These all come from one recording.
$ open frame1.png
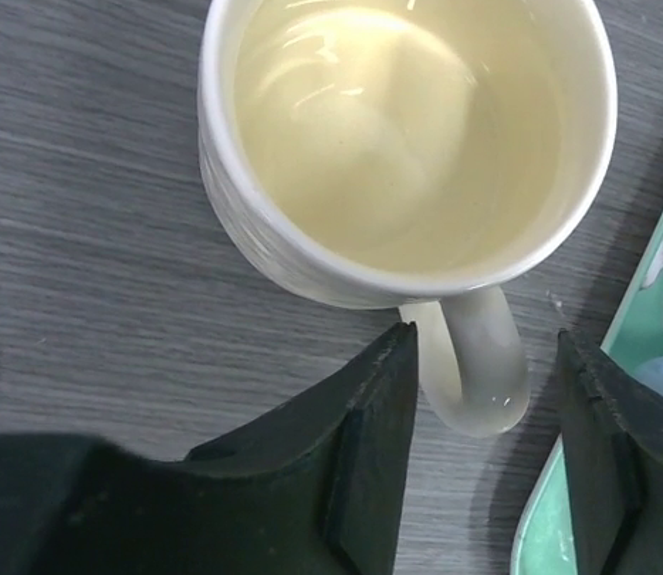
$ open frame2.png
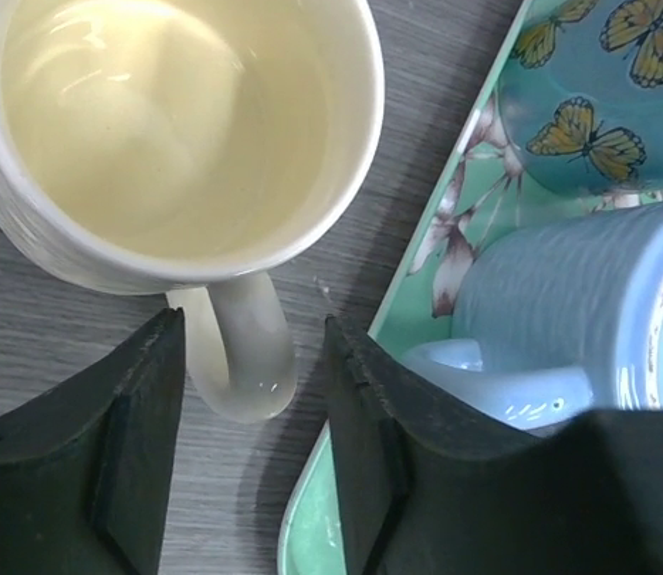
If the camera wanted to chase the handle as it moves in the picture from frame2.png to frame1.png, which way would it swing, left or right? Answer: right
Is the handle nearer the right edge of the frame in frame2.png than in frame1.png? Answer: no
